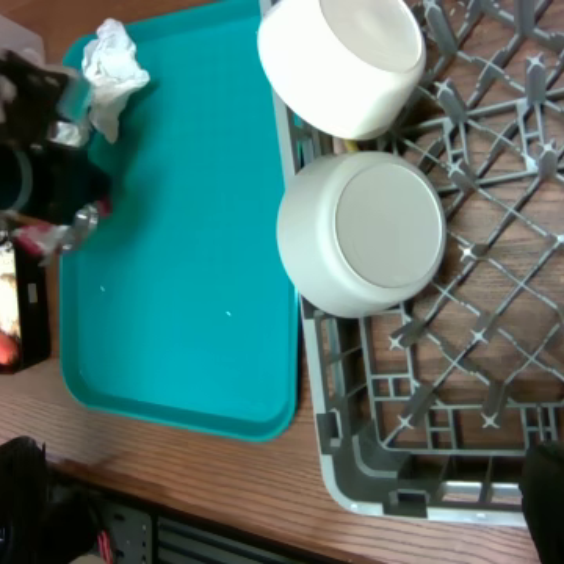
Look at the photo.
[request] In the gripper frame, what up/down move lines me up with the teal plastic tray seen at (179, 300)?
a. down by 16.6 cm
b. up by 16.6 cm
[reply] a. down by 16.6 cm
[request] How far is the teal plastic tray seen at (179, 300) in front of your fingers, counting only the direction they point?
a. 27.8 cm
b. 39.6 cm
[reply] b. 39.6 cm
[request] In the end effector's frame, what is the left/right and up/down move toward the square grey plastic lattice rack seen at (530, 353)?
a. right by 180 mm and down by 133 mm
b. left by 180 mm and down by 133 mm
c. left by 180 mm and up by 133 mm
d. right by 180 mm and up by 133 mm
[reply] a. right by 180 mm and down by 133 mm
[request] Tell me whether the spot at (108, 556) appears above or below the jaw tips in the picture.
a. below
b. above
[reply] a. below
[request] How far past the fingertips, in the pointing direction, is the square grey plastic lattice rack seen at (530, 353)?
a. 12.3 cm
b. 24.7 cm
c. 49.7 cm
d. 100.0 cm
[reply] b. 24.7 cm
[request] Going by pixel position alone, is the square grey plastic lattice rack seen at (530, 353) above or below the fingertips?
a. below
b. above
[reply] b. above
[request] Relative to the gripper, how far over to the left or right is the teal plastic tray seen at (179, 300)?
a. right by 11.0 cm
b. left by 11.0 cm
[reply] b. left by 11.0 cm
